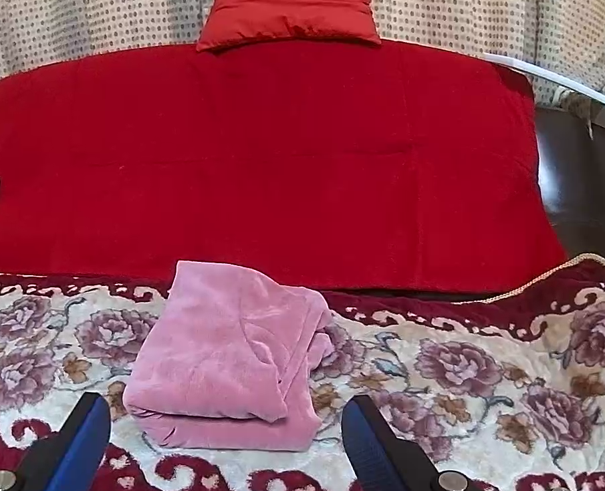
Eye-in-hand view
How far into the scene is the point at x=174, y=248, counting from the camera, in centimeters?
77.2 centimeters from the camera.
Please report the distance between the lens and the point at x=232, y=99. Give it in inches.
Roughly 32.0 inches from the viewpoint.
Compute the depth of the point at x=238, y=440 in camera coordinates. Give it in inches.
Depth: 15.0 inches.
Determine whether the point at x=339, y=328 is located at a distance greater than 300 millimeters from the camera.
Yes
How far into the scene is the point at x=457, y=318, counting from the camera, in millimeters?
Approximately 674 millimeters.
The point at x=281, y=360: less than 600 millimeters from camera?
Yes
